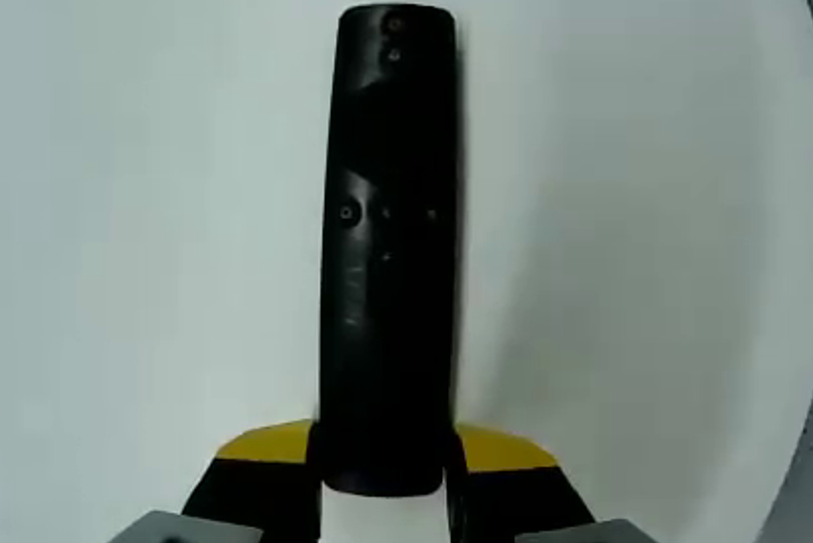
Tell me the width of the long black remote in the real world. Report lengths in cm. Roughly is fine. Just the number.
Answer: 4
How far from the camera would you say the long black remote is in cm? Roughly is fine. Just the number.
Answer: 10
